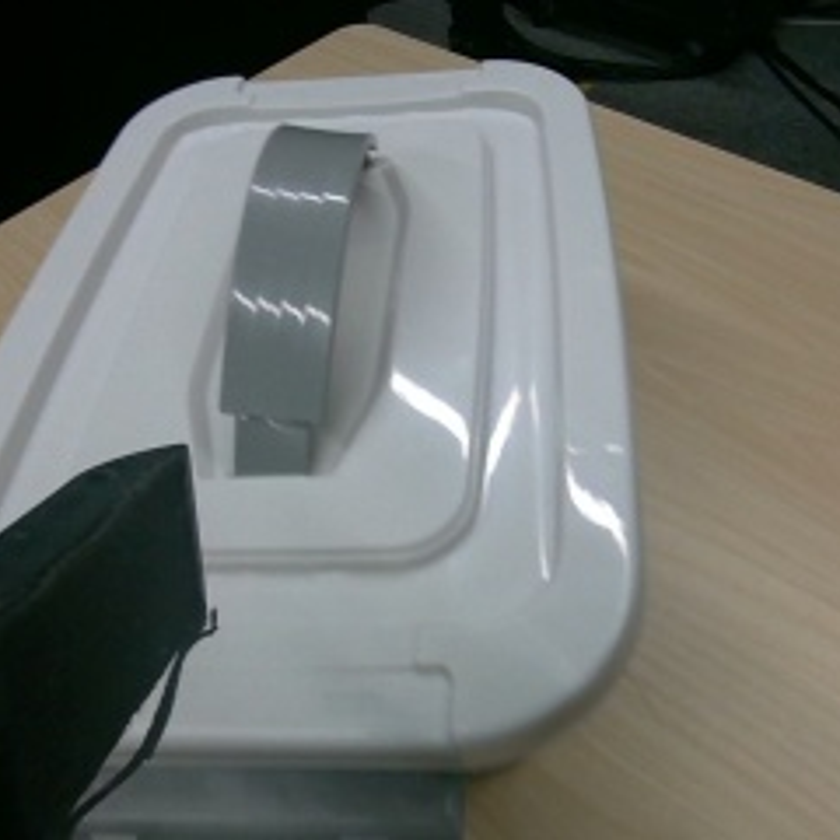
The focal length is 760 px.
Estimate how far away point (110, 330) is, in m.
0.233
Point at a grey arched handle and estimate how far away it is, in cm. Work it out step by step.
Position in the image: (309, 169)
Edges: (254, 474), (316, 129)
Apparent size = sqrt((316 - 254)^2 + (474 - 129)^2) = 351 px
Real size ≈ 10.1 cm
Distance from the camera = focal length * real size / apparent size = 760 * 10.1 / 351 = 21.9 cm
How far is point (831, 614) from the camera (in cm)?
28.4
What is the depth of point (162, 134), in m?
0.278
